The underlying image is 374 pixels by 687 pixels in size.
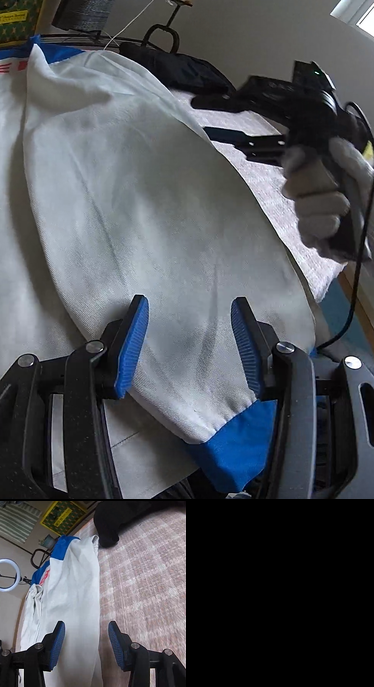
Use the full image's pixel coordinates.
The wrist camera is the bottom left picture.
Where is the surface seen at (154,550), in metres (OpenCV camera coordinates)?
(0.089, -0.062, 0.139)

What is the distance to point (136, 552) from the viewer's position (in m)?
0.164

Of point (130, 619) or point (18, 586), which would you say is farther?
point (18, 586)

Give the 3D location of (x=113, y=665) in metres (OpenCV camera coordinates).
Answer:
(0.025, 0.085, 0.118)

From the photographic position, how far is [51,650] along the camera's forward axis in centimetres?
7.3

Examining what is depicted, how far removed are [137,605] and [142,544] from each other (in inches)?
3.99

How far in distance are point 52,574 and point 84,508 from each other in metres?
0.741

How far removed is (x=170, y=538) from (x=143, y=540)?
47 mm

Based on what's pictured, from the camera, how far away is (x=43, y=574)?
484 millimetres

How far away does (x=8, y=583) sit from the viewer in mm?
2078

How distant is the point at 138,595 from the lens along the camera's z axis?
13.5cm

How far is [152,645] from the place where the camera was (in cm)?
9.9

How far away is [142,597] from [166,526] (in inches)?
5.00

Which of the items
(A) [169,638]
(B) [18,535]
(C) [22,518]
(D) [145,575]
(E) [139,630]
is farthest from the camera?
(B) [18,535]

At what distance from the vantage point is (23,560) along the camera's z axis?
159.7 cm

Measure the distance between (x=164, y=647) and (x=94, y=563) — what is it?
0.561 feet

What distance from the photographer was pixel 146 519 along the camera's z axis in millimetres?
171

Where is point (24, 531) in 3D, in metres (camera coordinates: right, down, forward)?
(-0.641, -0.597, 0.842)

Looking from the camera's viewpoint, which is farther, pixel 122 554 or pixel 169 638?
pixel 122 554

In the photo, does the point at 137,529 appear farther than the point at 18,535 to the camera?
No

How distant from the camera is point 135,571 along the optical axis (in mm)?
152

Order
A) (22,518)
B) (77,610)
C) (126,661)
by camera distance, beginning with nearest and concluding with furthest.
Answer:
(126,661), (77,610), (22,518)

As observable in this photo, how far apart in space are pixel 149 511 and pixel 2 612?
3111 millimetres
